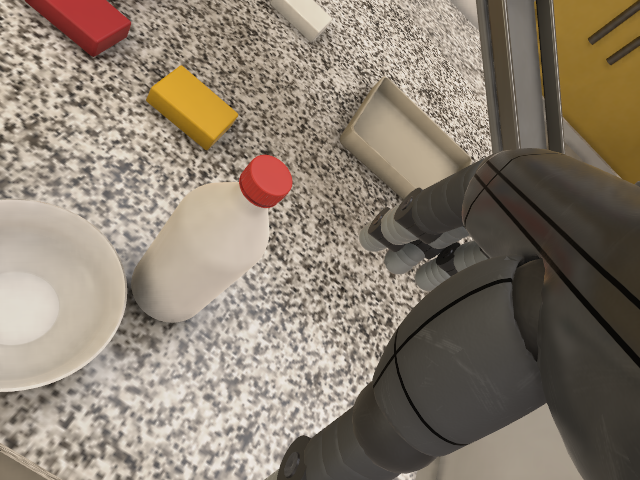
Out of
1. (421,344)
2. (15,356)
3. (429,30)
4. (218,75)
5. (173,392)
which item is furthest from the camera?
(429,30)

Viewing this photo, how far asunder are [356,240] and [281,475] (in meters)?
0.541

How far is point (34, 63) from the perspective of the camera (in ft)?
1.615

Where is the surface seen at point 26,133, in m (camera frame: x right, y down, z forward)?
(-0.285, -0.103, 0.457)

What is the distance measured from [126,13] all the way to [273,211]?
309 mm

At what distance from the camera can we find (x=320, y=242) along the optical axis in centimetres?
60.8

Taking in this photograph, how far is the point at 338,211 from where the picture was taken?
65.1 centimetres

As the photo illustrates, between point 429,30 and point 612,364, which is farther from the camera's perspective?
point 429,30

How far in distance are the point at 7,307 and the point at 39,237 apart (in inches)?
2.45

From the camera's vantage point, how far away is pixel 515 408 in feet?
0.246

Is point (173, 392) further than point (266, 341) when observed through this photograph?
No

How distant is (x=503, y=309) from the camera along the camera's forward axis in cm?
7.2

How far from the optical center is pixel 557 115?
22.14 inches

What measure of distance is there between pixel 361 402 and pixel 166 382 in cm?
38.1

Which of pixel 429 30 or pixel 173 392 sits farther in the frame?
pixel 429 30

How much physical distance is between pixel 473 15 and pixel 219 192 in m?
1.113

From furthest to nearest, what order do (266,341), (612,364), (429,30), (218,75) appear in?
(429,30) → (218,75) → (266,341) → (612,364)

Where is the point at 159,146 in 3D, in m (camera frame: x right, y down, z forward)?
(-0.182, -0.106, 0.534)

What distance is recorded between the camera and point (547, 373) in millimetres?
65

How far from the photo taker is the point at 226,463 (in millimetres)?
432

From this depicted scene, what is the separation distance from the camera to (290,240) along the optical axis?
58.2 cm

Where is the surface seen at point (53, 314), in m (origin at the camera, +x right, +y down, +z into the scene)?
(-0.225, 0.063, 0.398)

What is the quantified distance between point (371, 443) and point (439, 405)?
0.019 metres
